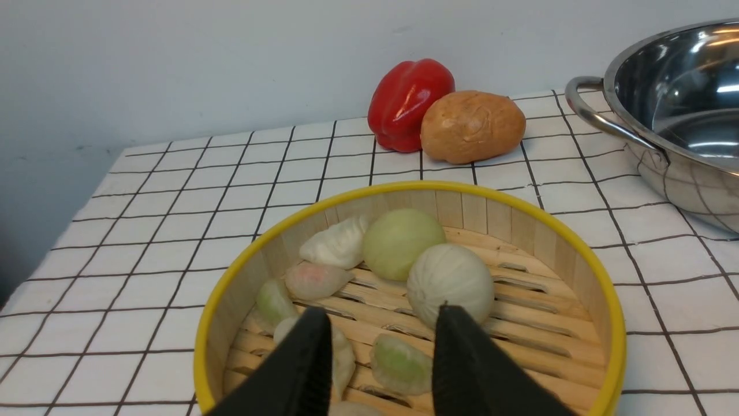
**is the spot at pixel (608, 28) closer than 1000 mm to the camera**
yep

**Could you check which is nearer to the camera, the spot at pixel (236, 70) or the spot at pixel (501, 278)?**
spot at pixel (501, 278)

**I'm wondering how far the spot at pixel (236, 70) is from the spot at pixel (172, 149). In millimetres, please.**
116

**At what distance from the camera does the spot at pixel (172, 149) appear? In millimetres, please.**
580

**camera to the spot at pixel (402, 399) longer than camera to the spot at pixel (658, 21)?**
nope

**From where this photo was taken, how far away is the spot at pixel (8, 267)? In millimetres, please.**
752

